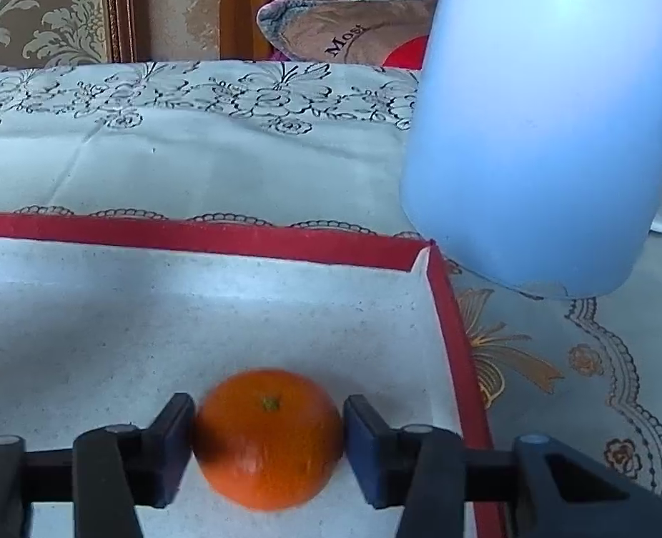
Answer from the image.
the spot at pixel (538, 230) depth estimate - 9.2 inches
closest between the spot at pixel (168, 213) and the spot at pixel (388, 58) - The spot at pixel (168, 213)
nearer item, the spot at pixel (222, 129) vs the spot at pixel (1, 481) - The spot at pixel (1, 481)
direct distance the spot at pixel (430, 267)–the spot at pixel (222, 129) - 7.9 inches
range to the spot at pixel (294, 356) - 7.6 inches
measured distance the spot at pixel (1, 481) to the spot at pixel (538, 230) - 9.0 inches
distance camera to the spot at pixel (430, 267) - 8.0 inches
